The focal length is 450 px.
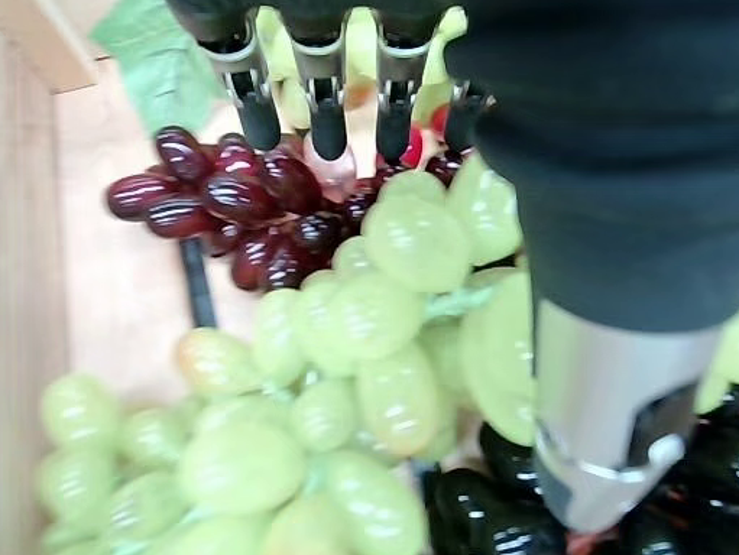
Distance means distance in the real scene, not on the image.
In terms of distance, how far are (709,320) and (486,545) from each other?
0.323ft

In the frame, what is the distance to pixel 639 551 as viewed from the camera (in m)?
0.12

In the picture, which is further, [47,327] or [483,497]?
[47,327]

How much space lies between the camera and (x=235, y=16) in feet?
0.33

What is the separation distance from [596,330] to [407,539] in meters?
0.07

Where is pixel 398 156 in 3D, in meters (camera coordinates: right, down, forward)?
(0.011, -0.046, 0.172)

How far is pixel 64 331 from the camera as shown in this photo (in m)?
0.21

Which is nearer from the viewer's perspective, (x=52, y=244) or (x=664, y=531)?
(x=664, y=531)

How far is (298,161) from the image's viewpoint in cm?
18.0

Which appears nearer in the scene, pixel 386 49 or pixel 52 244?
pixel 386 49

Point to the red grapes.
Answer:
[227, 197]

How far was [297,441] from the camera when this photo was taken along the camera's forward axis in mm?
113

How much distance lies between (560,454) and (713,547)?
0.07 m

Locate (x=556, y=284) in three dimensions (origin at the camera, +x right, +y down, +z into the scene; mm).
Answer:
(25, 1, 61)

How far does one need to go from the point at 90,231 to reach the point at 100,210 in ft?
0.04

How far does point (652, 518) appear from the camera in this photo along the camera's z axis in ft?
0.40

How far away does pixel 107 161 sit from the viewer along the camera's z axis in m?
0.26

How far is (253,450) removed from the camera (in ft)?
0.34
